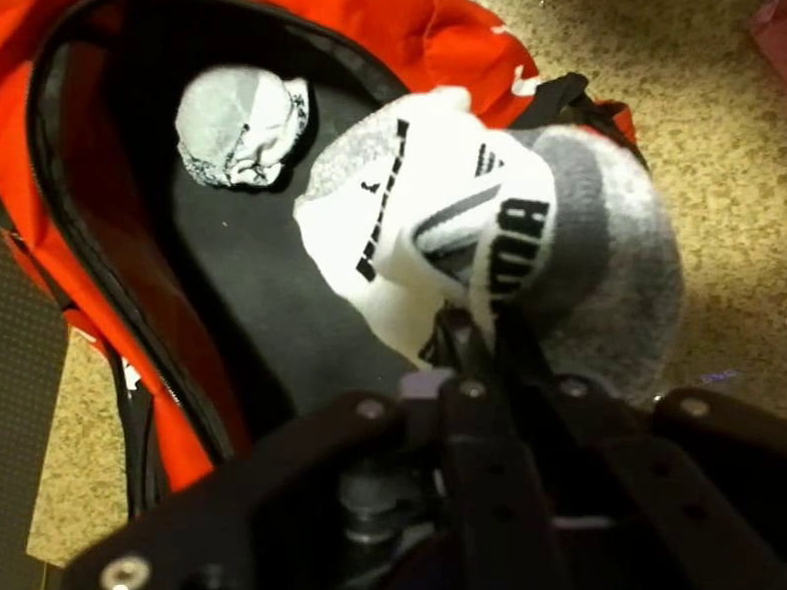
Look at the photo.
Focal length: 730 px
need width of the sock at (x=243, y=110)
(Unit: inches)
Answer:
About 3.6 in
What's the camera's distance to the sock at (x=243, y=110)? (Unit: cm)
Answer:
About 48.8 cm
